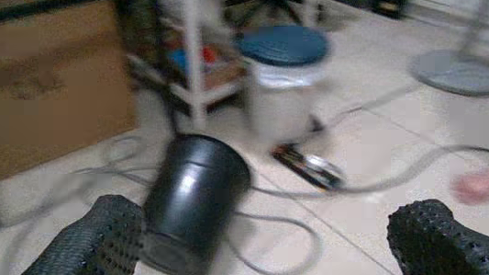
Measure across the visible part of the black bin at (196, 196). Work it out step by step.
Actual size ≈ 31.2 cm
Edges: (164, 271), (220, 140)
Apparent size = √((220 - 164)² + (271 - 140)²) = 142 px
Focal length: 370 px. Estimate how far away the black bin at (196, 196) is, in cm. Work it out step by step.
Depth = focal length · actual size / apparent size = 370 · 31.2 / 142 = 81.3 cm
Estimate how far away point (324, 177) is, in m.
1.051
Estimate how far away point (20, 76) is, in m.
0.937
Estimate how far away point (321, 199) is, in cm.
102.3
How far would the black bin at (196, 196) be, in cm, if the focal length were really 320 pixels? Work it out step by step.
Depth = focal length · actual size / apparent size = 320 · 31.2 / 142 = 70.3 cm
